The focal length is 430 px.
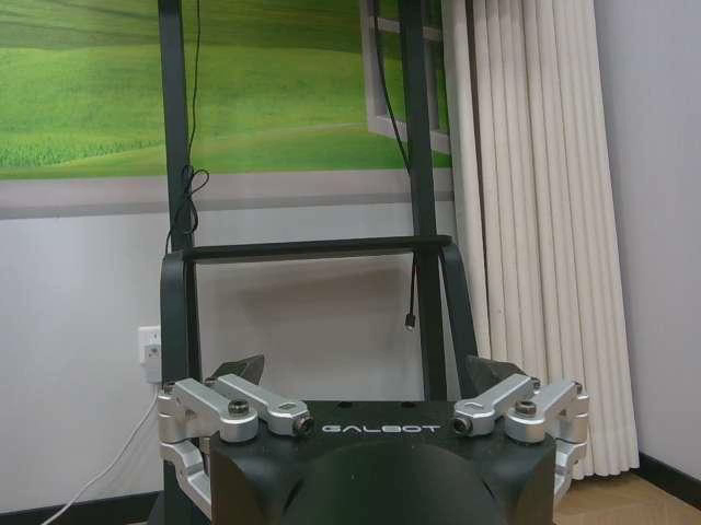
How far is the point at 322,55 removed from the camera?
3.376 ft

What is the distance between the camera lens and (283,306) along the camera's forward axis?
1.004m

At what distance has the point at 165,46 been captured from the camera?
2.756 ft

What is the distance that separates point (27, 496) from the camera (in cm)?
91.7

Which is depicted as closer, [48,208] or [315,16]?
[48,208]

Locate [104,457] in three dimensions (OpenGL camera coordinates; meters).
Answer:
(-0.531, -0.424, -0.940)

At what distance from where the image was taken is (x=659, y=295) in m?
0.943

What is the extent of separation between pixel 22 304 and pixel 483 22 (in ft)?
3.899

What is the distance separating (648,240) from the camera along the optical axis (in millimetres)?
957

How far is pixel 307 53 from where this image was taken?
1.023 metres

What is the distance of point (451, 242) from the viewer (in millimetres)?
811

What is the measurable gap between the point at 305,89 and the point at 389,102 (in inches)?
8.15

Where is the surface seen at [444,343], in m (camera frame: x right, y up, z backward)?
(0.220, -0.174, -0.957)

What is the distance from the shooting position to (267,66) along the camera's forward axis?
3.304 ft

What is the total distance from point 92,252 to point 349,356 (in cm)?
62.5

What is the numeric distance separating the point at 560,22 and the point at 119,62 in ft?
3.309

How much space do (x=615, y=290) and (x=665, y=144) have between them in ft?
1.090

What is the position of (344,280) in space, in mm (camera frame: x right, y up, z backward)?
(-2, -35, -1027)

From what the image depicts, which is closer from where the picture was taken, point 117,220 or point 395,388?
point 117,220

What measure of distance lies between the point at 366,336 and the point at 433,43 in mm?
753
